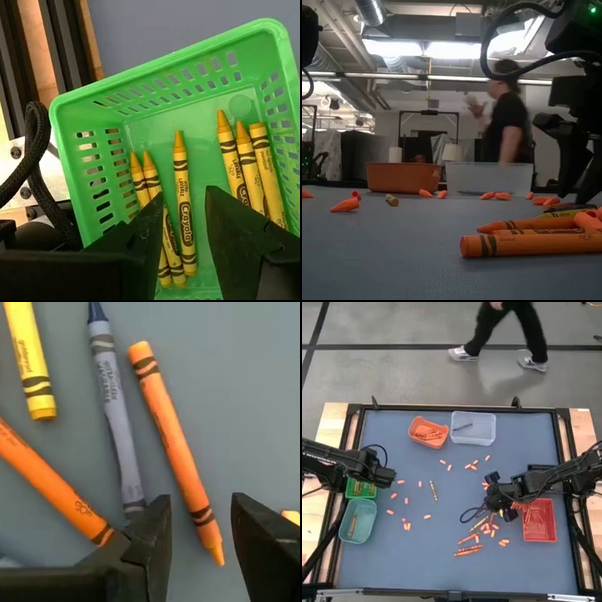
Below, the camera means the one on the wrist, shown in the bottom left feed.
**Can you estimate how long the orange crayon seen at (x=172, y=444) is?
A: 16.4 cm B: 9.4 cm**
B

**From where this photo was taken, how far away is the orange crayon seen at (x=172, y=444)?
A: 4.9 cm B: 11.0 cm C: 16.6 cm D: 7.4 cm**
B

